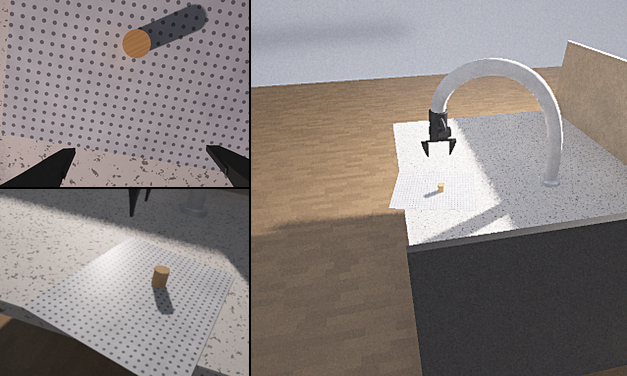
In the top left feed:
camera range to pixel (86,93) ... 26.3 cm
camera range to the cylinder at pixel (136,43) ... 21.7 cm
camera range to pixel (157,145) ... 27.9 cm
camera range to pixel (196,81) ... 26.0 cm
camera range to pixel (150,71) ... 25.7 cm
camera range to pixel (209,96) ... 26.4 cm
